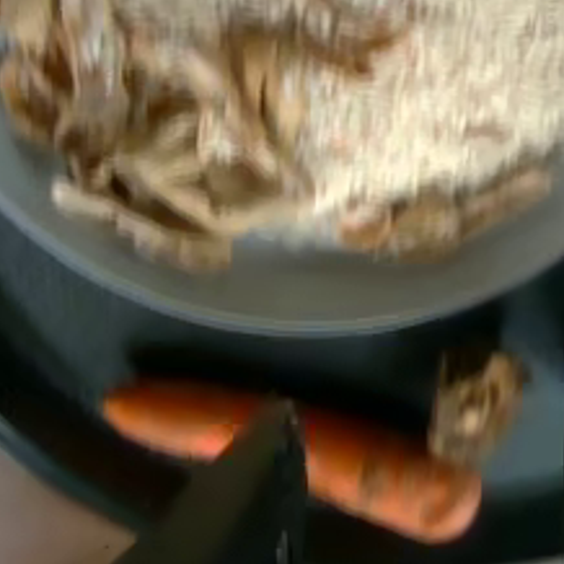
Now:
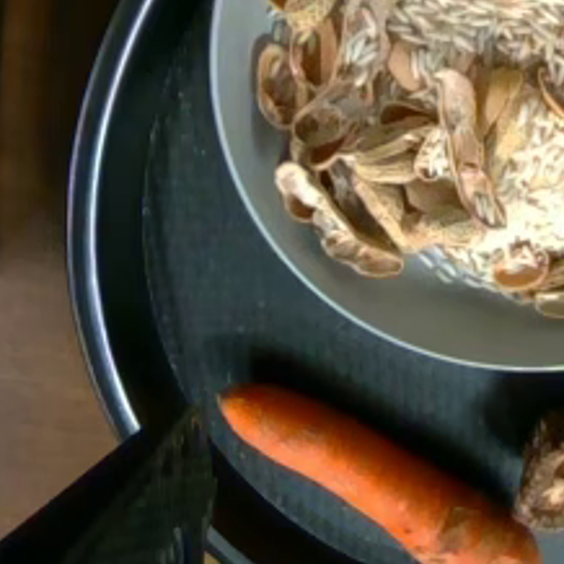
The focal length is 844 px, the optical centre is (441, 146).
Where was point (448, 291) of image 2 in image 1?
[299, 261]
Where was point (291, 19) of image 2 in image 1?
[15, 30]
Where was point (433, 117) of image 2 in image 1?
[197, 104]
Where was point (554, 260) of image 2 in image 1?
[396, 208]
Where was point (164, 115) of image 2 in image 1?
out of view
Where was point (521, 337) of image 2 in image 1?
[394, 287]
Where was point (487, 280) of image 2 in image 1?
[336, 242]
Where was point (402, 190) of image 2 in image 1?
[199, 182]
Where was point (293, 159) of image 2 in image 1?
[73, 175]
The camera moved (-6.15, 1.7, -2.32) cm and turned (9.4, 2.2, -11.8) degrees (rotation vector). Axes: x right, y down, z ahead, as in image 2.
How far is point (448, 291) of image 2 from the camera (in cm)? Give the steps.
In image 1: (299, 261)
Lens distortion: small
With the camera's turn undone = (299, 261) rotated by (-9.4, -2.2, 11.8) degrees = (224, 370)
Disparity in x = 224 − 448 = -224 px
Pixels from centre = 224 − 441 = -217 px
Depth = (focal length × move right − pixels from centre × move ahead) / disparity = (844 × (-6.15) − (-217) × (-2.32)) / (-224) = (-5190.6 − 503.44) / (-224) = -5694.04 / (-224) = 25.4 cm
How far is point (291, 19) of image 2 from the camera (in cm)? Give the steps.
In image 1: (15, 30)
Lens distortion: small
With the camera's turn undone = (15, 30) rotated by (-9.4, -2.2, 11.8) degrees = (0, 79)
Disparity in x = 0 − 291 = -291 px
Pixels from centre = 0 − 441 = -441 px
Depth = (focal length × move right − pixels from centre × move ahead) / disparity = (844 × (-6.15) − (-441) × (-2.32)) / (-291) = (-5190.6 − 1023.12) / (-291) = -6213.72 / (-291) = 21.4 cm
